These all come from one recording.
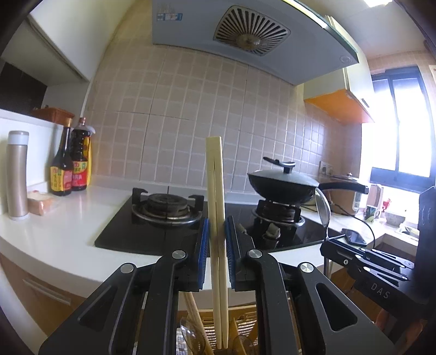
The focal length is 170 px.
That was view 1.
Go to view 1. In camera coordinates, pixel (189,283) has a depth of 0.065 m.
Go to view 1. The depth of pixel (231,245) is 0.090 m.
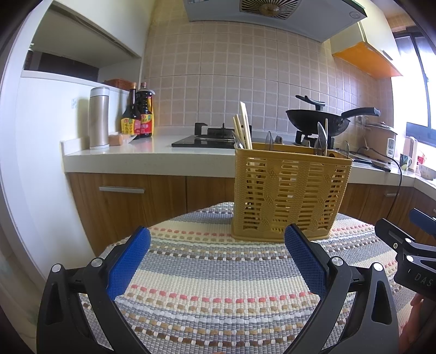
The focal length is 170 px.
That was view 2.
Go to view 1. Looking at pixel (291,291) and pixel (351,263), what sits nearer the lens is pixel (291,291).
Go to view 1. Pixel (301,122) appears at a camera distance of 0.932 m.
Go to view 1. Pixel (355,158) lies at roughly 0.997 m from the camera.
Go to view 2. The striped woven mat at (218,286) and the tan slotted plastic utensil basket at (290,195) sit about 0.155 m from each other.
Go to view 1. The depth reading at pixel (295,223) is 0.544 m.
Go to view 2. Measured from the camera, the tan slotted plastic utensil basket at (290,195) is 0.219 m away.
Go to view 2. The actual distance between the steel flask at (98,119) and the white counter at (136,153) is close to 0.229 m.
